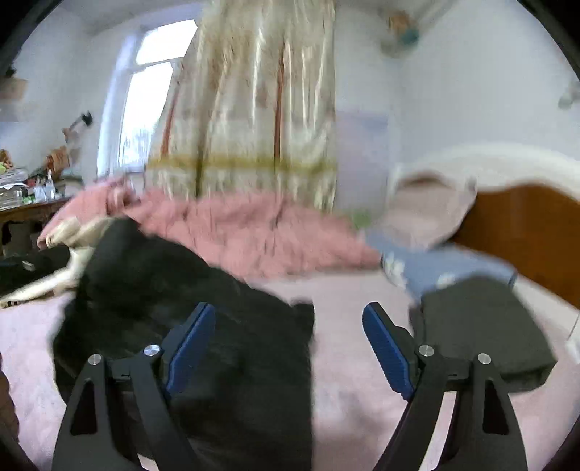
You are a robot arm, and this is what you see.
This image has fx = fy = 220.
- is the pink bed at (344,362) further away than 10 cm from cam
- Yes.
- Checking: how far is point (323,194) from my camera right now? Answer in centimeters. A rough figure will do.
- Approximately 137 cm.
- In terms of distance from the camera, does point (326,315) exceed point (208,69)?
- No.
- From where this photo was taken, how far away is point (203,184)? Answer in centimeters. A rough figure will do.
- Approximately 124 cm.
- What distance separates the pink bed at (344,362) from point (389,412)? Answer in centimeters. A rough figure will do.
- Approximately 12 cm.
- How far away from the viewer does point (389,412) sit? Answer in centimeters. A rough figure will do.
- Approximately 21 cm.
